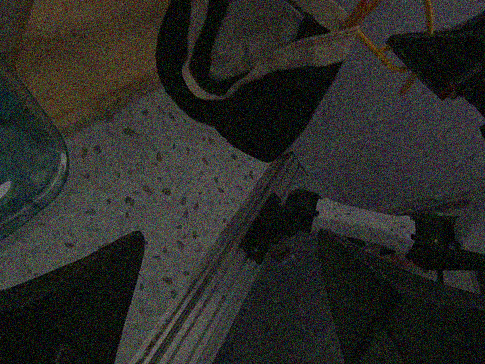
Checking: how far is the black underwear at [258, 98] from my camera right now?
40.2 centimeters
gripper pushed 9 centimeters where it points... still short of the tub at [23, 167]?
yes
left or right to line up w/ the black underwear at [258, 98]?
right
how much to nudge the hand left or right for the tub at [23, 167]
29.6 centimeters to the left
